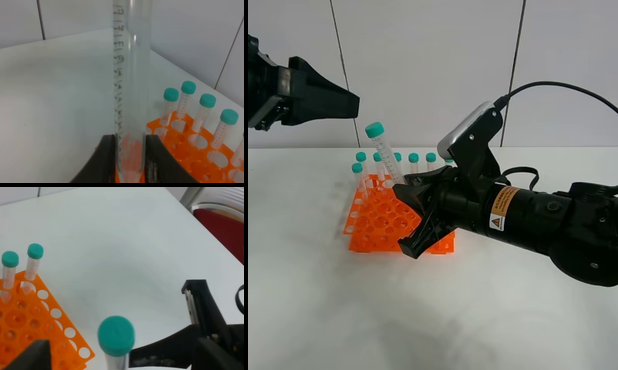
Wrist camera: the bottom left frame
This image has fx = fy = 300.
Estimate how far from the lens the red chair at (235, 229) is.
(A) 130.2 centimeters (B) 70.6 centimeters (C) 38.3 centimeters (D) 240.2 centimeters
A
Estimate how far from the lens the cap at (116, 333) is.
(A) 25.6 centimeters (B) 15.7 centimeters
B
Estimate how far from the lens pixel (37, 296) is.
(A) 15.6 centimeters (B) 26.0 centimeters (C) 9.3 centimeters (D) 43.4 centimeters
D
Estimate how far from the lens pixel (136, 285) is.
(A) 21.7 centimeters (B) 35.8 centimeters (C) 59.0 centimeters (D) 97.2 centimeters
C
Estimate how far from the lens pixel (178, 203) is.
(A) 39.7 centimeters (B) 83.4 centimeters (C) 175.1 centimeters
B
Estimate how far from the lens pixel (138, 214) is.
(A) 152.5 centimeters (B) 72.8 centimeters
B
